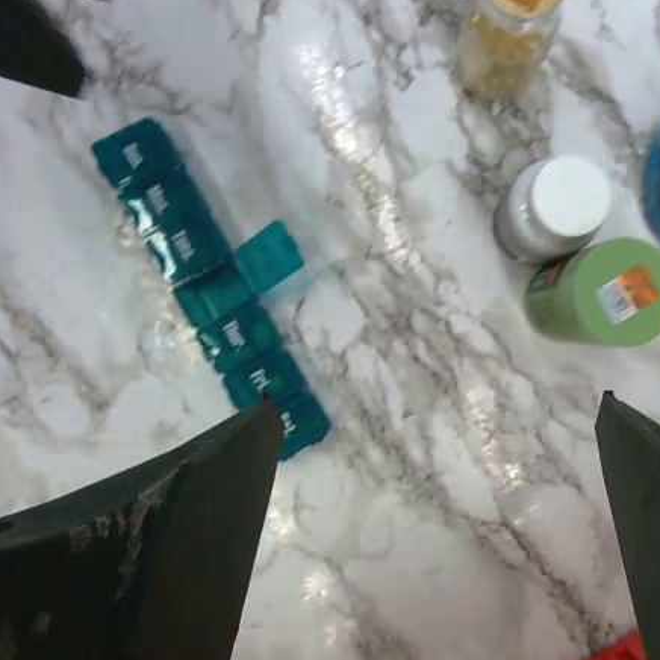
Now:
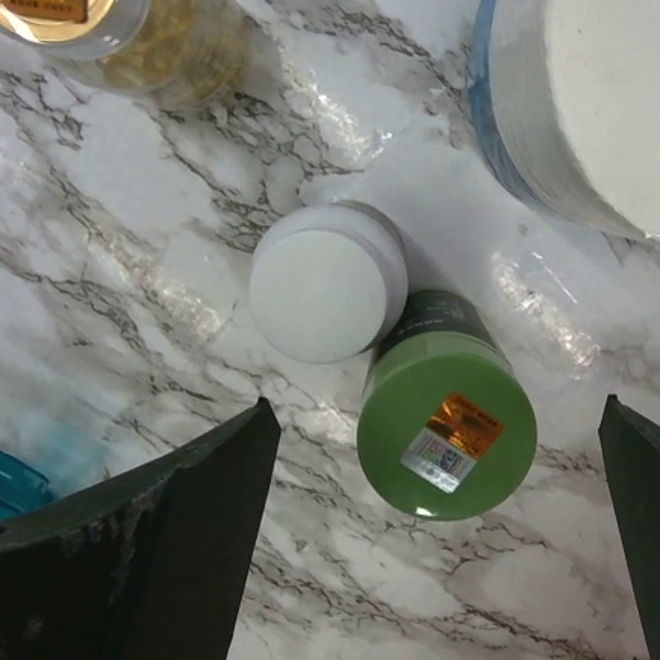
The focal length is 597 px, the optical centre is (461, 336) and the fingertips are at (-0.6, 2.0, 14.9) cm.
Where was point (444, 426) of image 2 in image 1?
[626, 283]
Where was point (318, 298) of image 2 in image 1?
[572, 195]
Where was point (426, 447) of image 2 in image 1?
[611, 290]
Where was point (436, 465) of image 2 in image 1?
[613, 304]
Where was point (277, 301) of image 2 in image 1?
[548, 188]
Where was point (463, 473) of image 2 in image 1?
[625, 316]
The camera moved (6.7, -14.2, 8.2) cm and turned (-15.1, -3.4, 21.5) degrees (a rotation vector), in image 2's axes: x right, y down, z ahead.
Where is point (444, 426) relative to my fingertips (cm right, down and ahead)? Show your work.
Same point in image 1: (626, 283)
Lens distortion: small
With the camera's turn undone = (626, 283) rotated by (15.1, 3.4, -21.5) degrees = (613, 47)
Shift in y = 47 - 426 = -379 px
Pixels from centre = 47 - 336 = -289 px
Depth = (focal length × move down - pixels from centre × move ahead) / shift = (597 × (-14.2) - (-289) × 8.2) / (-379) = (-8477.4 - (-2369.8)) / (-379) = -6107.6 / (-379) = 16.1 cm
Right of the camera = (x - centre x) × depth / focal length = (444 - 461) × 16.1 / 597 = -0.5 cm
Down from the camera = (y - centre y) × depth / focal length = (426 - 336) × 16.1 / 597 = 2.4 cm
From the fingertips = (right, down, depth) - fingertips = (-0.5, 2.4, 16.1) - (-0.6, 2.0, 14.9) = (0.1, 0.4, 1.2) cm
If I closed now, would that point be between the fingertips? maybe
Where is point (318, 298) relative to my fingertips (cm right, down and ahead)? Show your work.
Same point in image 1: (572, 195)
Lens distortion: small
With the camera's turn undone = (572, 195) rotated by (15.1, 3.4, -21.5) degrees = (524, -29)
Shift in y = -29 - 298 = -327 px
Pixels from centre = -29 - 336 = -365 px
Depth = (focal length × move down - pixels from centre × move ahead) / shift = (597 × (-14.2) - (-365) × 8.2) / (-327) = (-8477.4 - (-2993)) / (-327) = -5484.4 / (-327) = 16.8 cm
Right of the camera = (x - centre x) × depth / focal length = (318 - 461) × 16.8 / 597 = -4.0 cm
Down from the camera = (y - centre y) × depth / focal length = (298 - 336) × 16.8 / 597 = -1.1 cm
From the fingertips = (right, down, depth) - fingertips = (-4.0, -1.1, 16.8) - (-0.6, 2.0, 14.9) = (-3.4, -3.1, 1.9) cm
If I closed now, would that point be between the fingertips? no
